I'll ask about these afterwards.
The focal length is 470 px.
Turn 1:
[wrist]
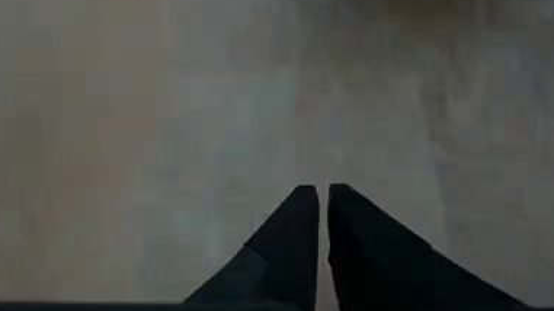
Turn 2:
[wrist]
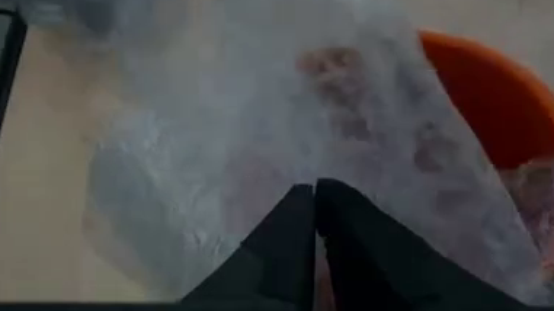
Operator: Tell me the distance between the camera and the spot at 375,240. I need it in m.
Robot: 0.077 m
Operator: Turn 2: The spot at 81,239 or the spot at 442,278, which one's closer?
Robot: the spot at 442,278
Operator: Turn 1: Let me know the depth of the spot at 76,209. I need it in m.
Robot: 0.159 m
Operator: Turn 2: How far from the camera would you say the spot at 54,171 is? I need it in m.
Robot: 0.307 m
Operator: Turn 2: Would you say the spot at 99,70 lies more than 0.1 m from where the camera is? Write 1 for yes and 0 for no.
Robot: 1
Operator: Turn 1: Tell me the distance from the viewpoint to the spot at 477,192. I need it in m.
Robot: 0.152 m
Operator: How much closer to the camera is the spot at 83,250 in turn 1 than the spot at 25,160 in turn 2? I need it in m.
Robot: 0.166 m
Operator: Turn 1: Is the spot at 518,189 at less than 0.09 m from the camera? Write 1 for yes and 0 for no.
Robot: 0
